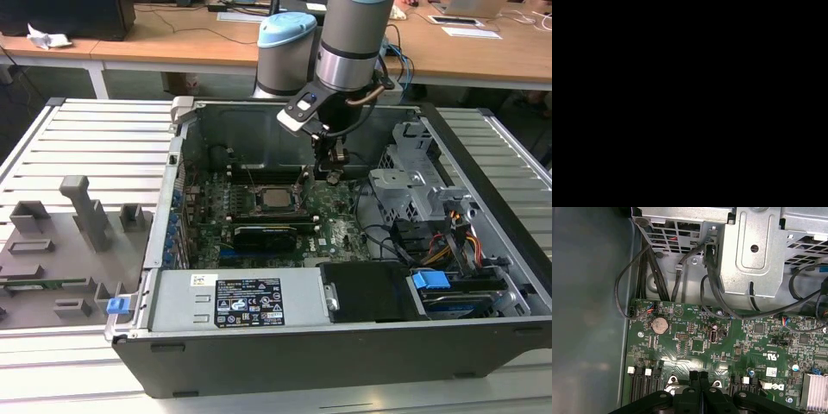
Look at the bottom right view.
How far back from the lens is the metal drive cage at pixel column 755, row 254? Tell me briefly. Approximately 129 mm.
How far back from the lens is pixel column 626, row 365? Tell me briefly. Approximately 214 mm.
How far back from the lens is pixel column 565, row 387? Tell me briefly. Approximately 113 mm.
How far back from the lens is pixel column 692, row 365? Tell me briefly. Approximately 214 mm.
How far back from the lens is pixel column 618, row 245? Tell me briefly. Approximately 168 mm.
